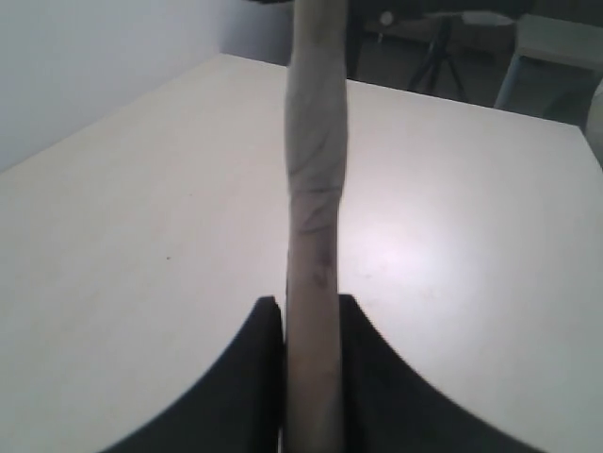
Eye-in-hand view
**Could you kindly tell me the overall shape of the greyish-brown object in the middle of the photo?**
Long and narrow

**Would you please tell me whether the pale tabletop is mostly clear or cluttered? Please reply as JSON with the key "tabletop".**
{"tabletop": "mostly clear"}

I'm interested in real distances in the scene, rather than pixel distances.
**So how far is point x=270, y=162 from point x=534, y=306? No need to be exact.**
13 inches.

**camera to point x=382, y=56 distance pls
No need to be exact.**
134 inches.

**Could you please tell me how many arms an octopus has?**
Eight arms

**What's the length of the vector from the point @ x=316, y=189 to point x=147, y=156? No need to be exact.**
20 inches.

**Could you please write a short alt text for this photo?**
A blurry greyish-brown strip runs up the middle of the view, between dark gripper fingers and above a pale tabletop.

